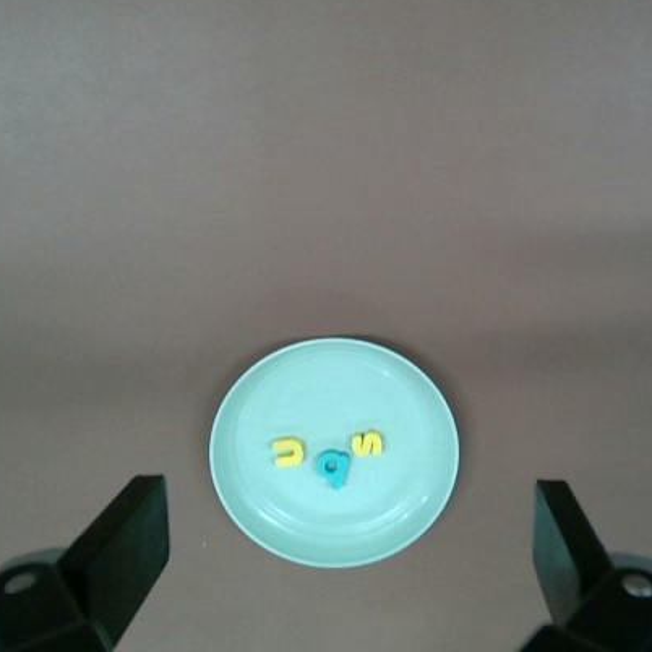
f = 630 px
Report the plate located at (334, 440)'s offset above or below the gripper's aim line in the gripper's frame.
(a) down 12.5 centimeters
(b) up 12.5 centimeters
a
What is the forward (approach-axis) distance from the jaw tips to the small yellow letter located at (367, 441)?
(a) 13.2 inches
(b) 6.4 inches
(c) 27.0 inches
a
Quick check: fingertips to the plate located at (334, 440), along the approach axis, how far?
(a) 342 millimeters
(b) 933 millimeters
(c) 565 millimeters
a
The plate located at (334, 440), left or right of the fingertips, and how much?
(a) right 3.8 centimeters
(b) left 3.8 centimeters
b
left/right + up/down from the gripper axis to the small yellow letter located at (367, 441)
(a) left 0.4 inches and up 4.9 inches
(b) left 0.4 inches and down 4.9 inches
b
